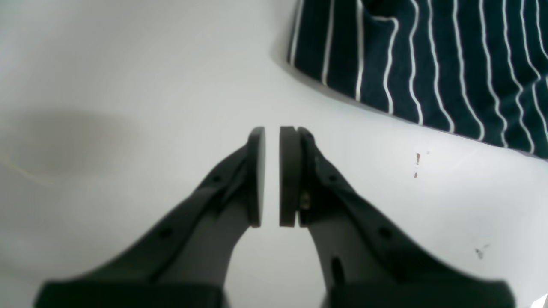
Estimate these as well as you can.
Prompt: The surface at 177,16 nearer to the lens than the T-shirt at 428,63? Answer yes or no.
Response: yes

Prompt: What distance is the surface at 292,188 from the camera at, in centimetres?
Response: 9.4 centimetres

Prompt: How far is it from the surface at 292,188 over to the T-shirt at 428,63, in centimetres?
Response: 19.3 centimetres

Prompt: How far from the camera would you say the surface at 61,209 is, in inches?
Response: 6.8 inches

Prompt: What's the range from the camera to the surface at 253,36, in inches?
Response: 7.2 inches

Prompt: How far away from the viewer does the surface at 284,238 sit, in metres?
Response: 0.200 metres

